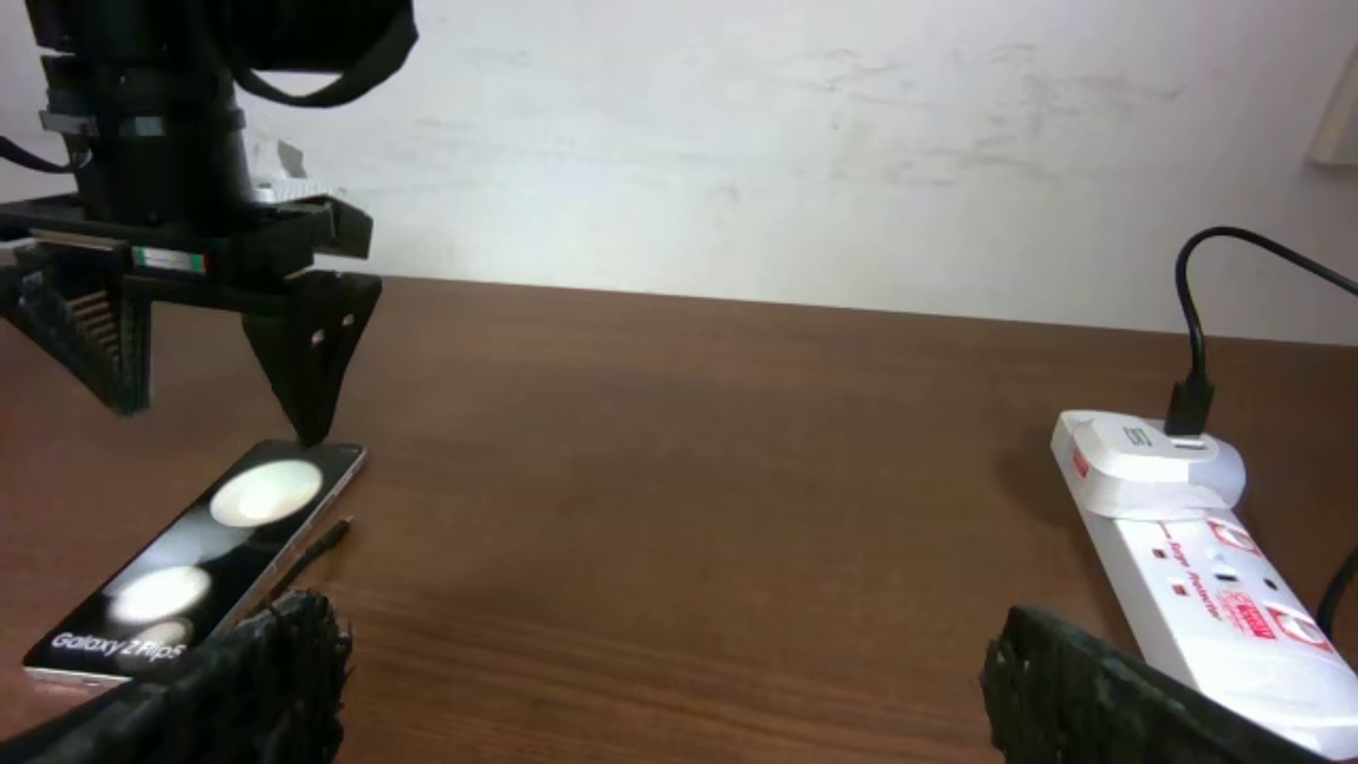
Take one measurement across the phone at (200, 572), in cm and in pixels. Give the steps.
True size ≈ 17.1 cm
Edge pixels: (80, 682), (343, 444)
Apparent size = √((343 − 80)² + (682 − 444)²) = 355 px
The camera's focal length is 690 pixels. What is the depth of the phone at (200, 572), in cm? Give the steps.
Distance = focal length × true size ÷ apparent size = 690 × 17.1 ÷ 355 = 33.2 cm
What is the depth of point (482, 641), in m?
0.302
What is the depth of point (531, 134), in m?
0.600
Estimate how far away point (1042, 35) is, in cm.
49.4
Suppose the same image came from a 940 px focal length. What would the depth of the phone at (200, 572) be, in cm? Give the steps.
Distance = focal length × true size ÷ apparent size = 940 × 17.1 ÷ 355 = 45.3 cm
